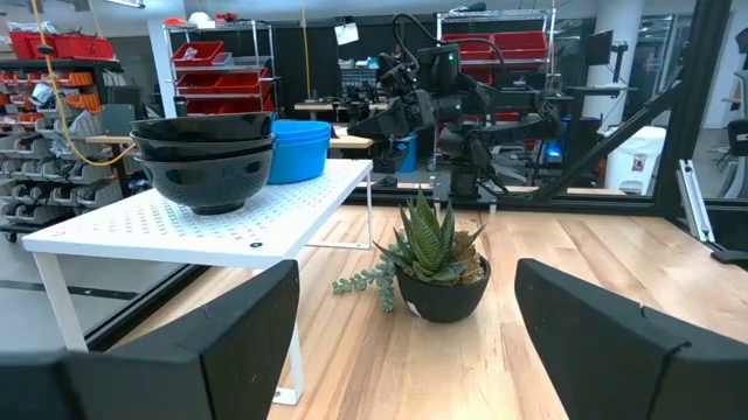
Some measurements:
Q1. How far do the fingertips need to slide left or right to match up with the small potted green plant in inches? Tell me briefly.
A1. 1.8 inches right, more or less.

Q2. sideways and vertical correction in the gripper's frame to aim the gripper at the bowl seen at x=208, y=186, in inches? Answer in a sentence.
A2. It's 5.8 inches left and 1.1 inches down.

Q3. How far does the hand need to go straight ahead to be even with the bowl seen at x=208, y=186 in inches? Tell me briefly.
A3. 7.8 inches forward.

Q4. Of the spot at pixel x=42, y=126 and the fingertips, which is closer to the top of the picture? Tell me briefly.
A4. The spot at pixel x=42, y=126 is nearer the top of the picture than the fingertips.

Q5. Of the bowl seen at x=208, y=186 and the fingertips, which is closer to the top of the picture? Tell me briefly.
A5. The bowl seen at x=208, y=186 is nearer the top of the picture than the fingertips.

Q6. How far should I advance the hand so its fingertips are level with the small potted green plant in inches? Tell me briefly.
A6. 9.4 inches along the approach axis.

